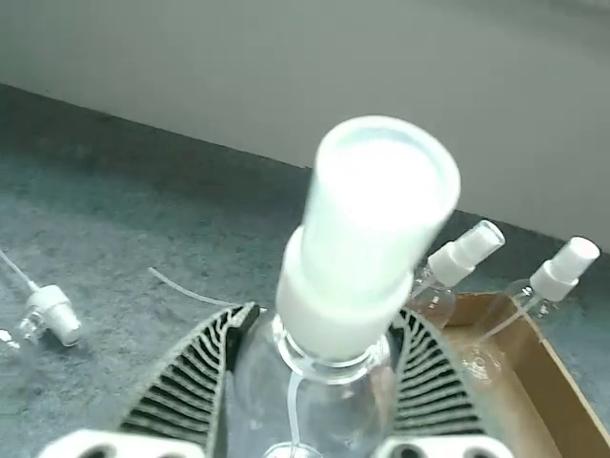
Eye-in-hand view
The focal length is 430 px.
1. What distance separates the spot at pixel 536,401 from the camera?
Around 34 cm.
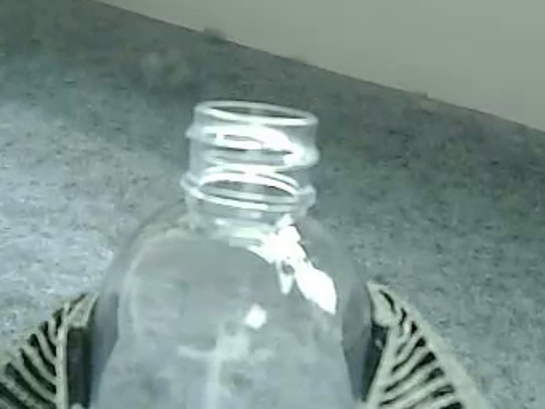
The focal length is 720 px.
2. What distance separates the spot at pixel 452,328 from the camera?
Around 31 cm.
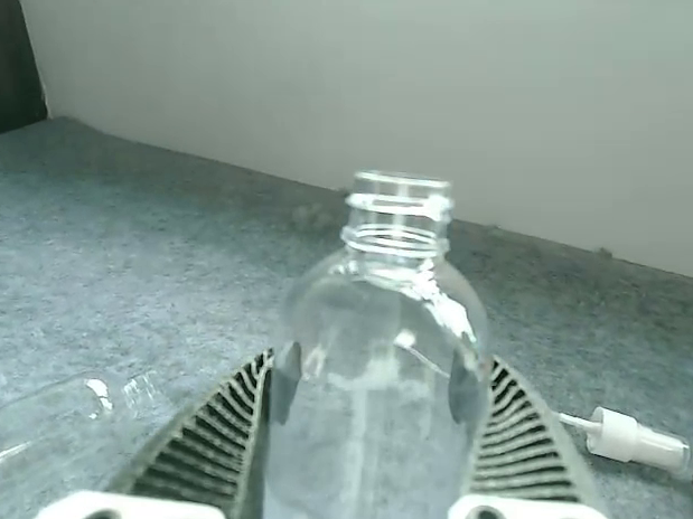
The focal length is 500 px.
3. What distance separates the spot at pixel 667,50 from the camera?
Around 35 cm.
